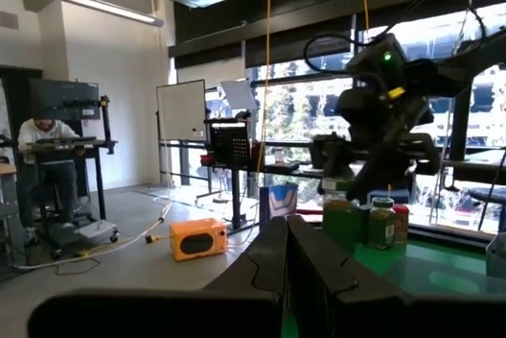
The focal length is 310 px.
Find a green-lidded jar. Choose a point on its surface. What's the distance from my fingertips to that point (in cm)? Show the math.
Where the fingertips would meet: pixel (286, 230), depth ≈ 11.0 cm
Green-lidded jar: pixel (381, 222), depth ≈ 67.7 cm
Forward = object depth - fingertip depth = 67.7 - 11.0 = 56.7 cm
Right of the fingertips ≈ 26.2 cm
Down from the fingertips ≈ 8.2 cm
Straight-line distance = √(forward² + right² + down²) = √(56.7² + 26.2² + 8.2²) = 63.0 cm
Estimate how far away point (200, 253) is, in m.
2.631
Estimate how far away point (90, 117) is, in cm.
298.8
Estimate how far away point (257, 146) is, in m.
2.548
